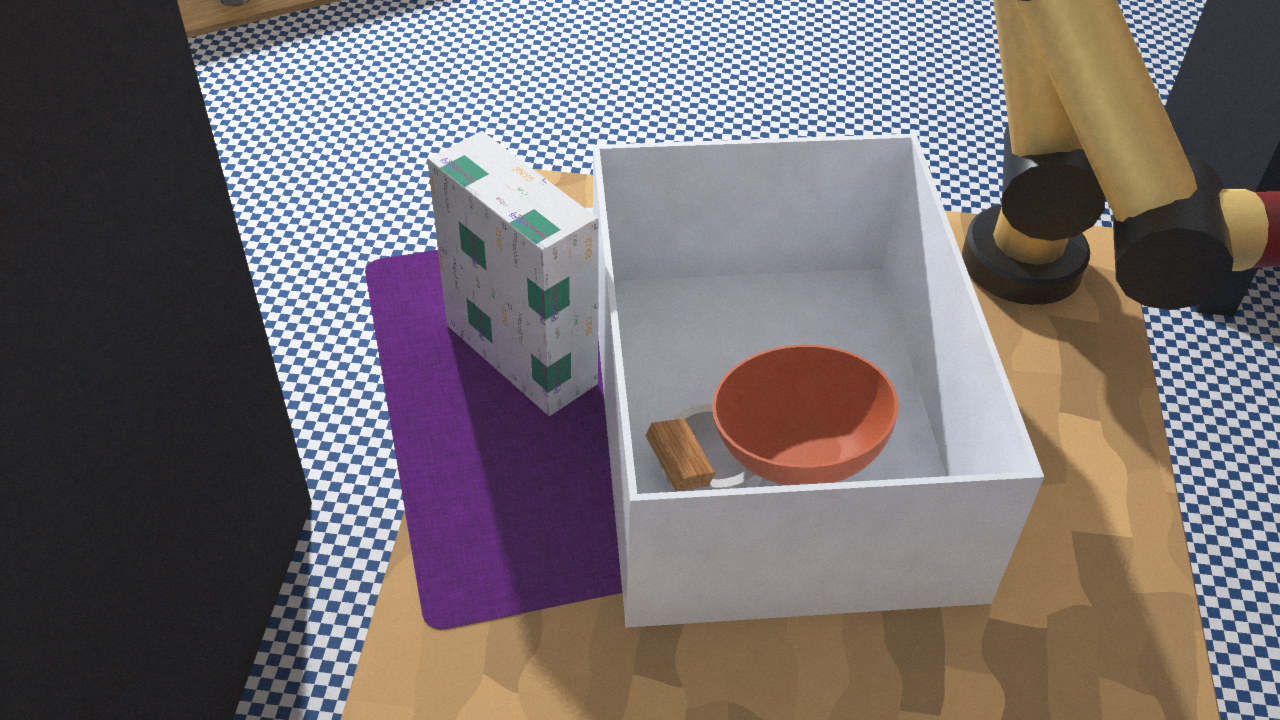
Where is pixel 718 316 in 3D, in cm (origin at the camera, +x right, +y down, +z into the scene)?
(7.7, -4.3, 127.7)

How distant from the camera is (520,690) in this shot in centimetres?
100.4

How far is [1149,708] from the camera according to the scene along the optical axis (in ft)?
3.306

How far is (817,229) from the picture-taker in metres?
1.280

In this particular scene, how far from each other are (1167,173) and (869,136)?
260 millimetres

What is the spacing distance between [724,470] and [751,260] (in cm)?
25.3

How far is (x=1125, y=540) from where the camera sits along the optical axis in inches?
43.85

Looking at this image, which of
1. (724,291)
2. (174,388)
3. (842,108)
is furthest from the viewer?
(842,108)

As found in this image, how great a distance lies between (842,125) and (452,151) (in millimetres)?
1659

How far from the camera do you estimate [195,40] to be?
2.789 meters

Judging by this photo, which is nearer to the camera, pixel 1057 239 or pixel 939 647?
pixel 939 647

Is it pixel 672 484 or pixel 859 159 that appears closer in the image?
pixel 672 484

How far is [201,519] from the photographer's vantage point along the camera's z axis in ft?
5.101

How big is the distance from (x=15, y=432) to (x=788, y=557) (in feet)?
2.194

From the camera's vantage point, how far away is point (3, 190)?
106.3 centimetres

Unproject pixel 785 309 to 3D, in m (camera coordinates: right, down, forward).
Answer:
(0.143, -0.050, 1.286)

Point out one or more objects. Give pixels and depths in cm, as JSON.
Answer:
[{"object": "box", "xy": [517, 270], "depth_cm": 108.8}]

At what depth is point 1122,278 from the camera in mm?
1128
